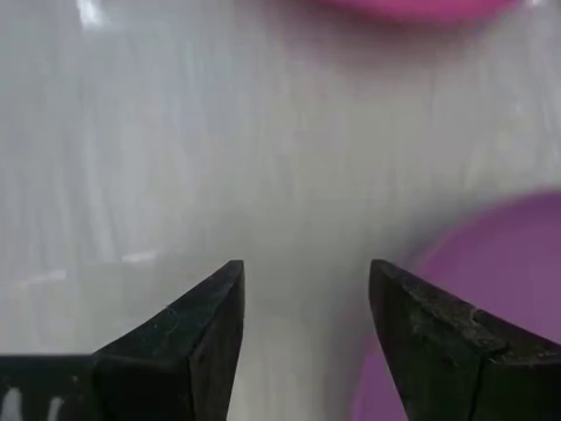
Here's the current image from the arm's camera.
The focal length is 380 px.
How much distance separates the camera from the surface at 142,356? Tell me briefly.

About 5.7 cm from the camera.

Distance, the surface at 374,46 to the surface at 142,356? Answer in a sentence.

It comes to 17.0 cm.

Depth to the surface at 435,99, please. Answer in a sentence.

The depth is 18.3 cm.

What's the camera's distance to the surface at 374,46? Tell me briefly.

Depth: 17.8 cm.

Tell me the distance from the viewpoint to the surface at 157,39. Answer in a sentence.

It's roughly 16.0 cm from the lens.

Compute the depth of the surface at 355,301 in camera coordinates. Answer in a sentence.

That's 17.0 cm.

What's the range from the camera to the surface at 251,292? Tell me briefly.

Around 16.2 cm.

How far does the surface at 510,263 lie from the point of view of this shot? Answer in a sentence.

It's 18.1 cm away.

